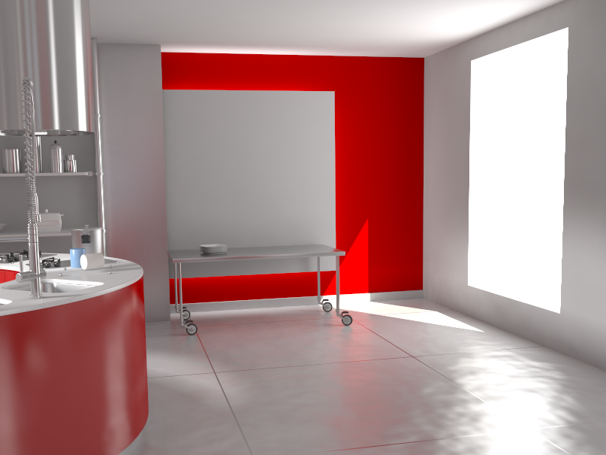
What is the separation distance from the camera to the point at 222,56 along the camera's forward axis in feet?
22.0

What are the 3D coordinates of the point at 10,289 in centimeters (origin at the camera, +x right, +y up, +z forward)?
(-138, -29, 309)

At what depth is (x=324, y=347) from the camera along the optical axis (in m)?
5.34

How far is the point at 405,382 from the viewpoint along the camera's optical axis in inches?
173

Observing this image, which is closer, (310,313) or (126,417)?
(126,417)

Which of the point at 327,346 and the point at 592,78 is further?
the point at 327,346

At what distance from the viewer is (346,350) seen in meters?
5.24

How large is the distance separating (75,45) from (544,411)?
3408 millimetres

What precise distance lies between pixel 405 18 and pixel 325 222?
219 cm

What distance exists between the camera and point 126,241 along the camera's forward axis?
621cm

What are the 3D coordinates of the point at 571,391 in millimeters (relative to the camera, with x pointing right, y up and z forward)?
(1674, -1025, 4210)

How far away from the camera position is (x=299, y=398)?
4100mm

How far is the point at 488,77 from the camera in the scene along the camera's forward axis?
6.35m

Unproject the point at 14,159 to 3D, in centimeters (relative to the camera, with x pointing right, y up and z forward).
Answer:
(-244, 57, 556)

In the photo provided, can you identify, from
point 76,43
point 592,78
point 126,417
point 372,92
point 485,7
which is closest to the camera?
point 126,417

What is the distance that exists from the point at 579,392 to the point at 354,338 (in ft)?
6.36

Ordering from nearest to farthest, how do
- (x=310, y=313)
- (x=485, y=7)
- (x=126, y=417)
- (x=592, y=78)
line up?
1. (x=126, y=417)
2. (x=592, y=78)
3. (x=485, y=7)
4. (x=310, y=313)

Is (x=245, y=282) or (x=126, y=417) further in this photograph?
(x=245, y=282)

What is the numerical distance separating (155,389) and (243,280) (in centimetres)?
268

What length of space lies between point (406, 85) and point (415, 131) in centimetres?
49

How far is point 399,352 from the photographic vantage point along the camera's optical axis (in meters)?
5.16

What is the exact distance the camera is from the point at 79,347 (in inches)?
109

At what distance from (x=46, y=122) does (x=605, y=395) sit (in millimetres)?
3692
